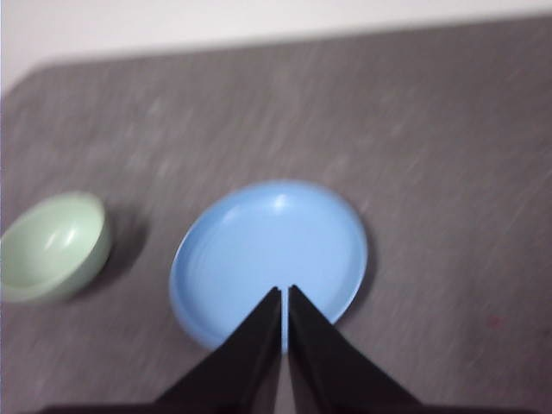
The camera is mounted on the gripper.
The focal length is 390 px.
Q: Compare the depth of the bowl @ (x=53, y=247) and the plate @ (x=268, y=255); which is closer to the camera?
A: plate
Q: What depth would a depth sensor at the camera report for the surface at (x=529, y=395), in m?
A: 0.292
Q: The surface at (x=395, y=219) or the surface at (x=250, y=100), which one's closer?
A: surface at (x=395, y=219)
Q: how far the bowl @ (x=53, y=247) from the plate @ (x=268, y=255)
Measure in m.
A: 0.281
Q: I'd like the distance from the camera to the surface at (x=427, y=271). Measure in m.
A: 0.374
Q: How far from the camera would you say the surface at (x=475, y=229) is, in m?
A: 0.391
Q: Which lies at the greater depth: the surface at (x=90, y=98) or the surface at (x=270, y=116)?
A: surface at (x=90, y=98)
